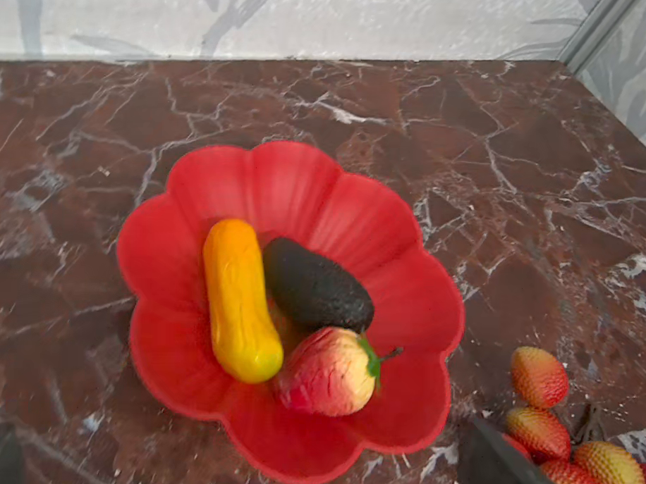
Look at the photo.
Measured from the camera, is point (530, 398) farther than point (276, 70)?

No

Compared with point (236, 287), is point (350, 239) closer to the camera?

No

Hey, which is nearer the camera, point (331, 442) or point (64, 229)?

Point (331, 442)

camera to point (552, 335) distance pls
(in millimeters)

Approximately 474 mm

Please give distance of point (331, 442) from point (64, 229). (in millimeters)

Approximately 251 mm

